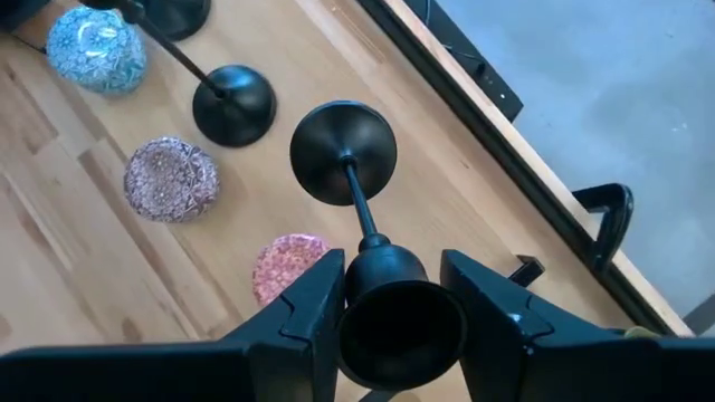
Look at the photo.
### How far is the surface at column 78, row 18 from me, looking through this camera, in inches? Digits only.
10.8

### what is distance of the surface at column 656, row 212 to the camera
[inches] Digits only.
49.7

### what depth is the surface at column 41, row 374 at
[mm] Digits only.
34

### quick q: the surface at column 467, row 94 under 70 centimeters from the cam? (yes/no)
Yes.

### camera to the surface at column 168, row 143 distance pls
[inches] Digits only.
10.6

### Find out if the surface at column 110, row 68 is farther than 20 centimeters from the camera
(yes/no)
Yes.

